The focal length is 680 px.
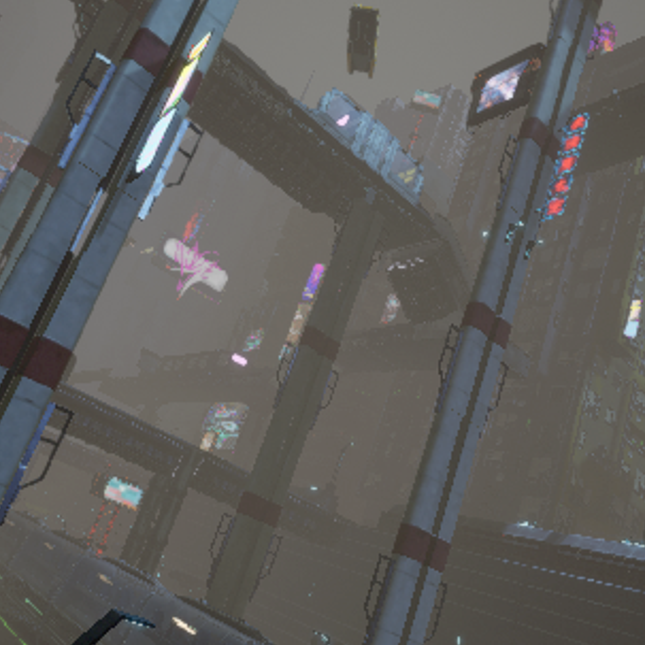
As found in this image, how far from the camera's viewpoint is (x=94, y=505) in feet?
251

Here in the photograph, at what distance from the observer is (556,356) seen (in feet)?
179

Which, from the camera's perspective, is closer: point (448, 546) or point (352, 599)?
point (448, 546)

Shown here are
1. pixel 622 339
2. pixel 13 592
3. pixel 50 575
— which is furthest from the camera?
pixel 622 339

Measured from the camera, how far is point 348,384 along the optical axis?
73.1m

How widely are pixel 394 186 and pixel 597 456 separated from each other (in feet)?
86.1

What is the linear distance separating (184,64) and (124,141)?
2794mm

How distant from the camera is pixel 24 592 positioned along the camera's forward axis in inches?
1335

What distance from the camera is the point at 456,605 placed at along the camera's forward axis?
118ft

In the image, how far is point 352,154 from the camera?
3961 cm

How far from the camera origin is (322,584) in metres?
44.2

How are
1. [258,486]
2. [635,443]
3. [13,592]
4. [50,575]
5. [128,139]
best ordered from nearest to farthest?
[128,139] < [258,486] < [13,592] < [50,575] < [635,443]

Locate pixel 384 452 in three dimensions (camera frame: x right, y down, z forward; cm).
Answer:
(523, 1177, 6062)

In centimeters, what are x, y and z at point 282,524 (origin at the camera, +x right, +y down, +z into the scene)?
(-271, 1296, 4237)

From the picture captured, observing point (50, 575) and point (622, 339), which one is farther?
point (622, 339)

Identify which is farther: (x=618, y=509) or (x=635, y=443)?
(x=635, y=443)

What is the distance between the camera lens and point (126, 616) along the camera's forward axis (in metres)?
8.65

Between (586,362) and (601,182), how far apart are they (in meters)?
17.3

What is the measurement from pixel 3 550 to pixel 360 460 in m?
36.1

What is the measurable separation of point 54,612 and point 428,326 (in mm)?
30237

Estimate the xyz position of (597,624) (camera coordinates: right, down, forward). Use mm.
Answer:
(12125, 13629, 30803)

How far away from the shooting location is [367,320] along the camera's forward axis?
2940 inches

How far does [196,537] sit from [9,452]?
148 ft
